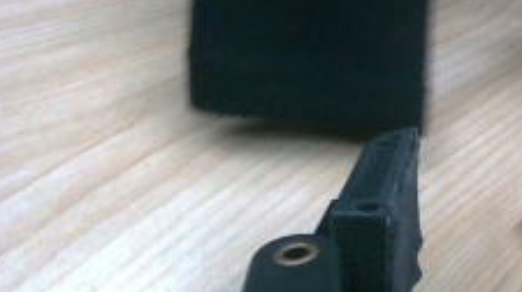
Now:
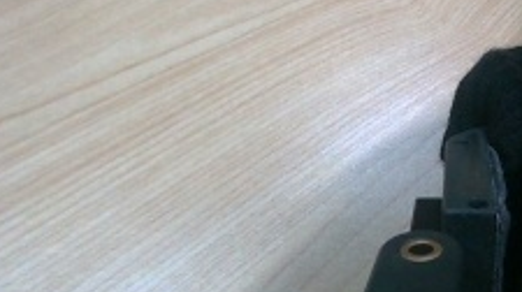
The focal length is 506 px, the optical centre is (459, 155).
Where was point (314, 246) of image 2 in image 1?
hidden
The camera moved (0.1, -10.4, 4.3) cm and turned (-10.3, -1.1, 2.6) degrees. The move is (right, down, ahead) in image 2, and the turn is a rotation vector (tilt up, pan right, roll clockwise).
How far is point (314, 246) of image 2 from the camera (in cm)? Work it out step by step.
Same point in image 1: hidden, so can't triangulate
Depth ≈ 15.3 cm
